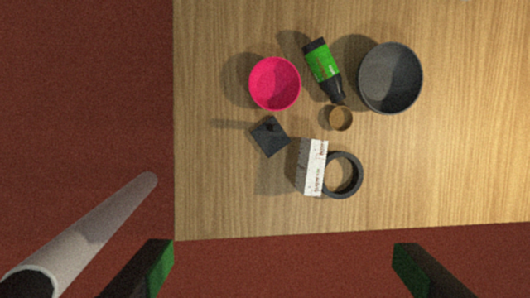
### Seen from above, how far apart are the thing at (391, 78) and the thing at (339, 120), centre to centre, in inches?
4.4 inches

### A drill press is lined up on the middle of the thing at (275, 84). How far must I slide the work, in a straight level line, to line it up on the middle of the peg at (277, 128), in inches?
3.1 inches

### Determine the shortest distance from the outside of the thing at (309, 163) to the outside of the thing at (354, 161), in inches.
0.2 inches

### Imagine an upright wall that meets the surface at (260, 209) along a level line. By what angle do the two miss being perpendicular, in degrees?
0 degrees

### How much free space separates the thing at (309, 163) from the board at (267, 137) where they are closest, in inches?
0.8 inches

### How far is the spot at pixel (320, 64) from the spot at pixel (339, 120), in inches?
4.8 inches

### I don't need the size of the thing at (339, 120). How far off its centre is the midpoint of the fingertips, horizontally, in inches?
9.1 inches

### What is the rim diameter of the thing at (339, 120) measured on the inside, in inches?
1.9 inches

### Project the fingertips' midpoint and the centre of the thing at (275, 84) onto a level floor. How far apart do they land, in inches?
6.0 inches

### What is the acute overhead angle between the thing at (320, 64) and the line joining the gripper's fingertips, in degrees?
60 degrees

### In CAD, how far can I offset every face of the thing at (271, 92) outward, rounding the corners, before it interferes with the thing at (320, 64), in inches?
1.2 inches

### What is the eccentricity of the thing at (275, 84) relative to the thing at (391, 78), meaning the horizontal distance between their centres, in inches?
8.8 inches

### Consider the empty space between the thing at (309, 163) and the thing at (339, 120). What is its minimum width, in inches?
1.4 inches

